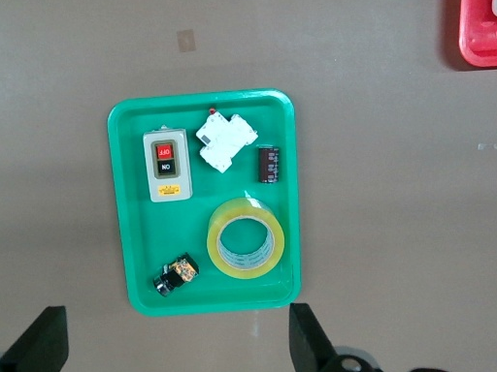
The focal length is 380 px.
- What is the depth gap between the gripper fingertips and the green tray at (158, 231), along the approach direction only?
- That'd be 41.7 cm.
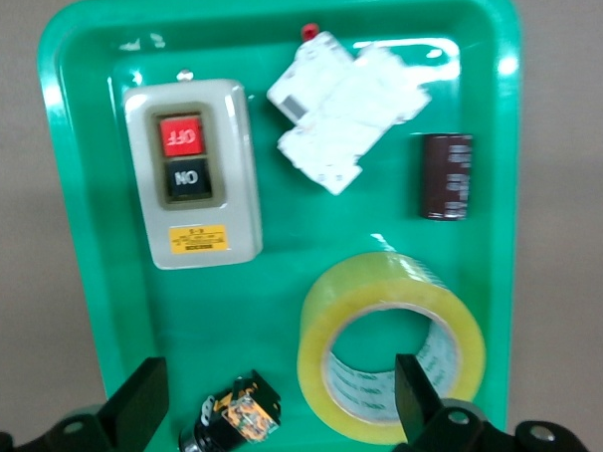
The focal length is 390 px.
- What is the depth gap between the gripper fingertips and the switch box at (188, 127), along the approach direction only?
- That'd be 3.5 cm.
